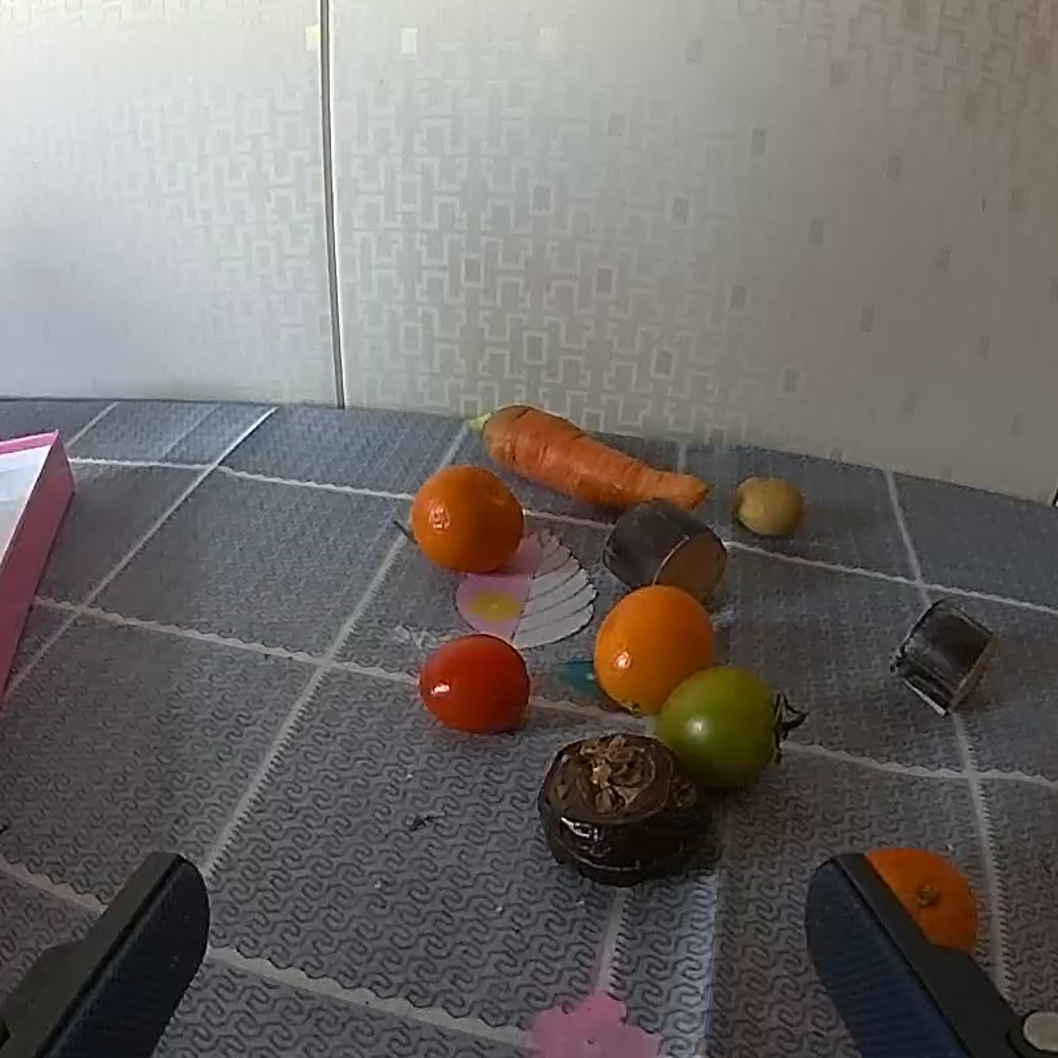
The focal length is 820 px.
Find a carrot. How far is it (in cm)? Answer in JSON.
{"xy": [591, 461], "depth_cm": 33.0}
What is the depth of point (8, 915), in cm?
18.2
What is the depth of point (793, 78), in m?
0.28
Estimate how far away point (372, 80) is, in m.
0.31
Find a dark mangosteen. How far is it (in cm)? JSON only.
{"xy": [623, 809], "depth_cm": 19.2}
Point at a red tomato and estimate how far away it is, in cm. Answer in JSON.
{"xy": [476, 683], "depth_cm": 23.1}
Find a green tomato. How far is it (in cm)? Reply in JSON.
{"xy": [719, 723], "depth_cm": 21.1}
